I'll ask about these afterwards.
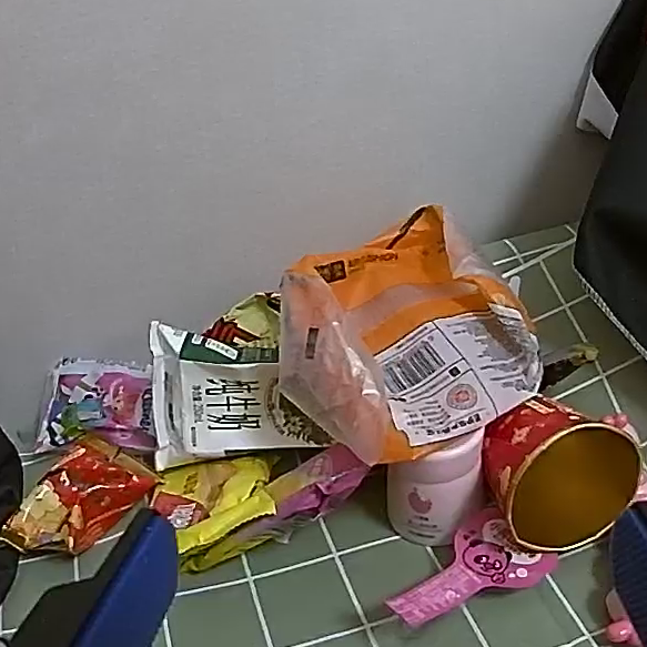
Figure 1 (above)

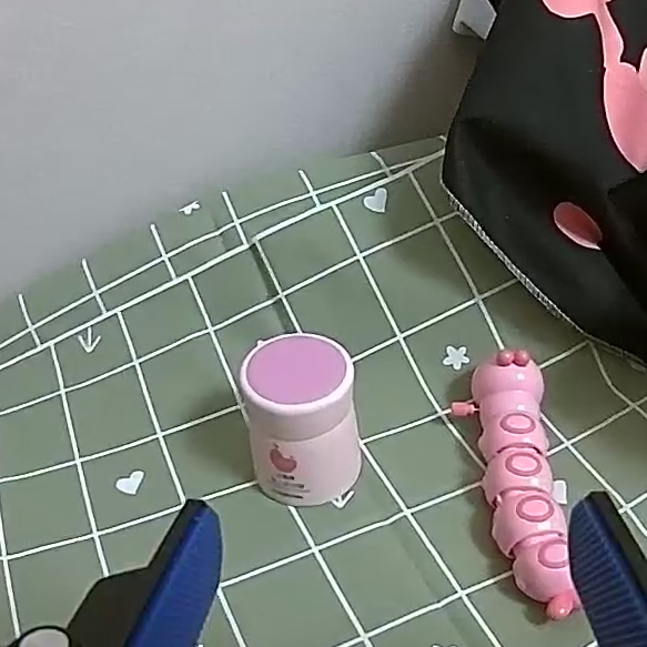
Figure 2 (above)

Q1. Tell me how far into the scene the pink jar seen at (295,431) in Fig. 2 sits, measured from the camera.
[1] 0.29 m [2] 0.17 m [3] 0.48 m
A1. 1

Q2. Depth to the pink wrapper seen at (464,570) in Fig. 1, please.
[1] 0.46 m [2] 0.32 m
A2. 2

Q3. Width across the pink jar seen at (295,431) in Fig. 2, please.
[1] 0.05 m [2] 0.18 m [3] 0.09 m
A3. 1

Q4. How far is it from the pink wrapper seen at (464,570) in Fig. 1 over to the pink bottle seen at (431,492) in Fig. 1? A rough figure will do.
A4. 0.04 m

